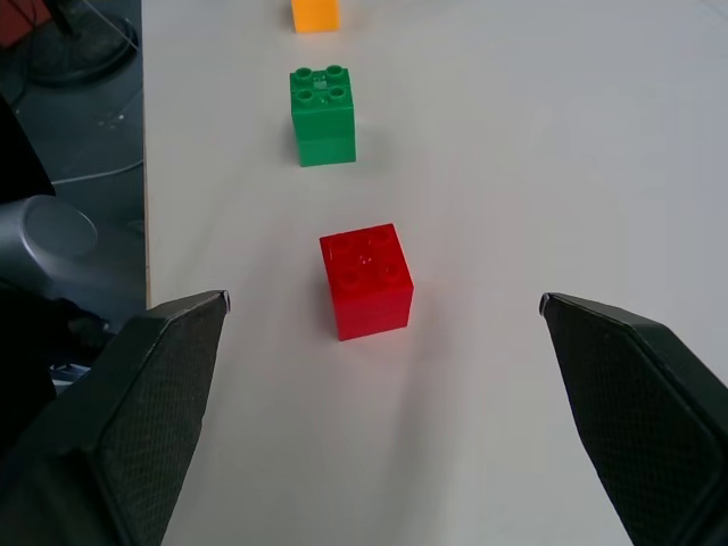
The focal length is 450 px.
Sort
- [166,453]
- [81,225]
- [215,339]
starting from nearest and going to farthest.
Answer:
[166,453], [215,339], [81,225]

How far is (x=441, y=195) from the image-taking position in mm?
227

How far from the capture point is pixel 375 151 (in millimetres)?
245

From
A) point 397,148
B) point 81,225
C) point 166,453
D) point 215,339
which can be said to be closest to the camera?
point 166,453

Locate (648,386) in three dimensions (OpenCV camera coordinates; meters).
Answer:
(0.044, 0.017, 0.067)

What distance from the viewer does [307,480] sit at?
0.160 meters

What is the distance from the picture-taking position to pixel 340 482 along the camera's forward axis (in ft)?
0.525

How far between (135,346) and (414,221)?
0.551 feet

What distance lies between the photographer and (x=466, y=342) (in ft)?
0.610

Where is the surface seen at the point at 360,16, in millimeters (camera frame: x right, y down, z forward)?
(1, -179, 312)

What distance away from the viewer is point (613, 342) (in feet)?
0.246

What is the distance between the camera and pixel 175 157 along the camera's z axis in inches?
9.83

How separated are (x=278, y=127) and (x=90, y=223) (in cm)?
23.2

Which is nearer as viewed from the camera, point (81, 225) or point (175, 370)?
point (175, 370)

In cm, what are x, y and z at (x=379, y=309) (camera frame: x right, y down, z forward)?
(0.8, 1.4, 16.9)

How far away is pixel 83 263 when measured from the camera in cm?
36.9

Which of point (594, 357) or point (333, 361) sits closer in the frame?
point (594, 357)

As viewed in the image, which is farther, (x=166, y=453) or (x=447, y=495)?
(x=447, y=495)

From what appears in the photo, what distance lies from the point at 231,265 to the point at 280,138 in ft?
0.282

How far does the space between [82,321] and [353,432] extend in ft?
1.075

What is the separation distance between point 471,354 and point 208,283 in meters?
0.119

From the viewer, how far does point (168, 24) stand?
32.0 centimetres

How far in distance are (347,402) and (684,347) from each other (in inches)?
4.96
